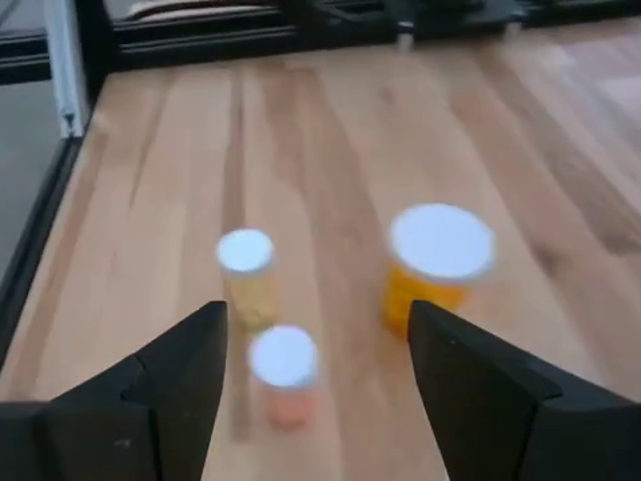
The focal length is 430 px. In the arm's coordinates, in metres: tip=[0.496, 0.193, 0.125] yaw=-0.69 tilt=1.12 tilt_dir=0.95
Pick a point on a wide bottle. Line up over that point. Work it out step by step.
Wide bottle: at (436, 273)
Going straight down, the gripper lands at: (326, 464)
Offset right in the image ≈ 0.054 m
Offset up in the image ≈ 0.056 m
Image right, in the arm's axes = (cos(yaw), sin(yaw)) = (cos(-0.69), sin(-0.69)) = (0.771, -0.637)
Image up, in the arm's axes = (-sin(yaw), cos(yaw)) = (0.637, 0.771)
Move = offset right × image right + offset up × image up = 0.054 × (0.771, -0.637) + 0.056 × (0.637, 0.771) = (0.077, 0.009) m
Target = tip + move = (0.496, 0.193) + (0.077, 0.009) = (0.573, 0.202) m
Length of the move = √(0.077² + 0.009²) = 0.078 m
Lined up before the move (within 0.02 m)? 0.078 ≥ 0.02, so no
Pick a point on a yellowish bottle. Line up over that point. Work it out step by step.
Yellowish bottle: at (245, 273)
Going straight down, the gripper lands at: (326, 464)
Offset right in the image ≈ -0.030 m
Offset up in the image ≈ 0.066 m
Image right, in the arm's axes = (cos(yaw), sin(yaw)) = (cos(-0.69), sin(-0.69)) = (0.771, -0.637)
Image up, in the arm's axes = (-sin(yaw), cos(yaw)) = (0.637, 0.771)
Move = offset right × image right + offset up × image up = -0.030 × (0.771, -0.637) + 0.066 × (0.637, 0.771) = (0.019, 0.070) m
Target = tip + move = (0.496, 0.193) + (0.019, 0.070) = (0.515, 0.263) m
Length of the move = √(0.019² + 0.070²) = 0.073 m
Lined up before the move (within 0.02 m)? 0.073 ≥ 0.02, so no
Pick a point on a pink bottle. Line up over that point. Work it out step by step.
Pink bottle: at (283, 374)
Going straight down, the gripper lands at: (326, 464)
Offset right in the image ≈ -0.013 m
Offset up in the image ≈ 0.015 m
Image right, in the arm's axes = (cos(yaw), sin(yaw)) = (cos(-0.69), sin(-0.69)) = (0.771, -0.637)
Image up, in the arm's axes = (-sin(yaw), cos(yaw)) = (0.637, 0.771)
Move = offset right × image right + offset up × image up = -0.013 × (0.771, -0.637) + 0.015 × (0.637, 0.771) = (0.000, 0.020) m
Target = tip + move = (0.496, 0.193) + (0.000, 0.020) = (0.496, 0.213) m
Length of the move = √(0.000² + 0.020²) = 0.02000 m
Lined up before the move (within 0.02 m)? 0.02000 ≥ 0.02, so no
